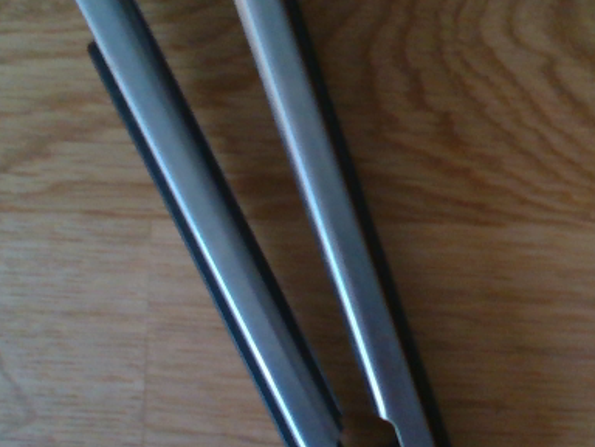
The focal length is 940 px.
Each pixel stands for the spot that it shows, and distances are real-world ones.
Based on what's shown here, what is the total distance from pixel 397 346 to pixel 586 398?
45 mm

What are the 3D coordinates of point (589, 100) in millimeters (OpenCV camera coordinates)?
(62, -26, 197)

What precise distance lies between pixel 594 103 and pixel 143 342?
0.109 meters

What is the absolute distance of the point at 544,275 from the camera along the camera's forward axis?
0.649ft

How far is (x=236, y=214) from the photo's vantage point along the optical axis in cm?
18.2

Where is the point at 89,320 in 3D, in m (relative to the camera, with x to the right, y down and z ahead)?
(-0.044, 0.021, 0.207)

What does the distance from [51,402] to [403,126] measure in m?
0.095

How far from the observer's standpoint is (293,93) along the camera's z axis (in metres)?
0.182

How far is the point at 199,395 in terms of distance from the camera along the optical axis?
205mm

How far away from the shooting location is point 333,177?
183 mm

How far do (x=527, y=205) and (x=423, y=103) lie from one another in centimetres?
3.1

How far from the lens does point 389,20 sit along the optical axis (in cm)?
20.1

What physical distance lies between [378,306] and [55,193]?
76mm

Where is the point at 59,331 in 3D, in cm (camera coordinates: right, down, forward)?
(-5.1, 2.3, 20.8)

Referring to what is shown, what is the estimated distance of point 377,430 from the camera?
0.201 m

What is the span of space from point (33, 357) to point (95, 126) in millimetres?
51

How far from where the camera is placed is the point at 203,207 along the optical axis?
7.01 inches

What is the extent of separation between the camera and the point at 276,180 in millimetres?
204
